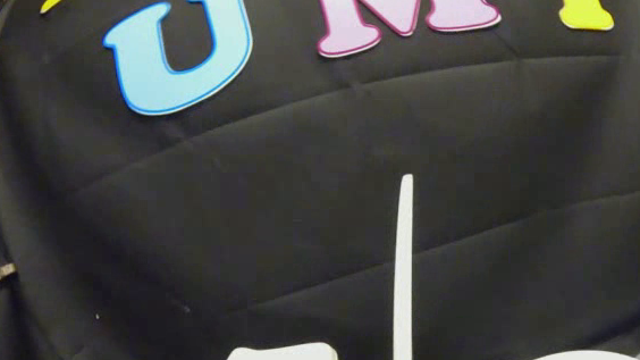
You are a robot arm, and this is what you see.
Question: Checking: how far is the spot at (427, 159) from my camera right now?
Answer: 66.5 cm

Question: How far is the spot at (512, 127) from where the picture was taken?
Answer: 64.8 cm

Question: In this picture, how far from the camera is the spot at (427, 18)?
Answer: 63.2 cm

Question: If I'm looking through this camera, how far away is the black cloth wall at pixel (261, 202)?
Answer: 69.0 cm

